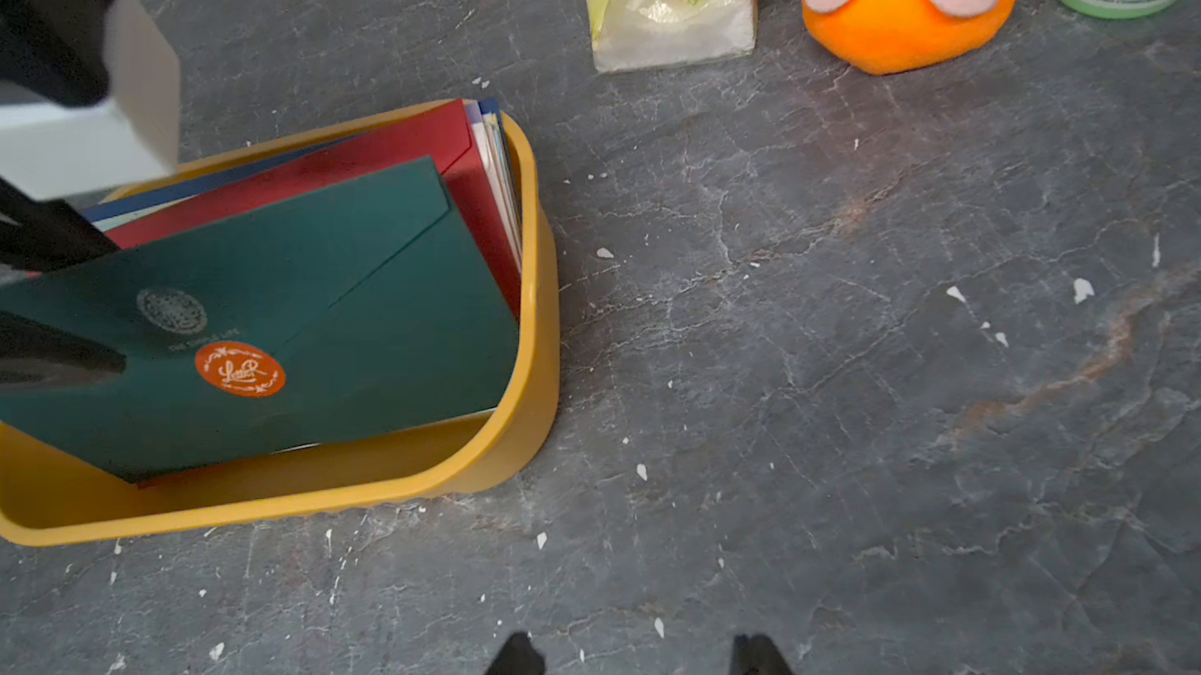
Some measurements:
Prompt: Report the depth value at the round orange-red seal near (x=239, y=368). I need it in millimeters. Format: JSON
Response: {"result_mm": 213}

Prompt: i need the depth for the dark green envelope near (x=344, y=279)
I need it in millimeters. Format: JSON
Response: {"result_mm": 193}

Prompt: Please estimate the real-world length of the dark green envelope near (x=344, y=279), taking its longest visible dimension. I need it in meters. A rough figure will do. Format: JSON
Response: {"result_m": 0.20}

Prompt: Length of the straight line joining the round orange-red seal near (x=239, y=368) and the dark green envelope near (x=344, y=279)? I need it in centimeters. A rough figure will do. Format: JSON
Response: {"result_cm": 6}

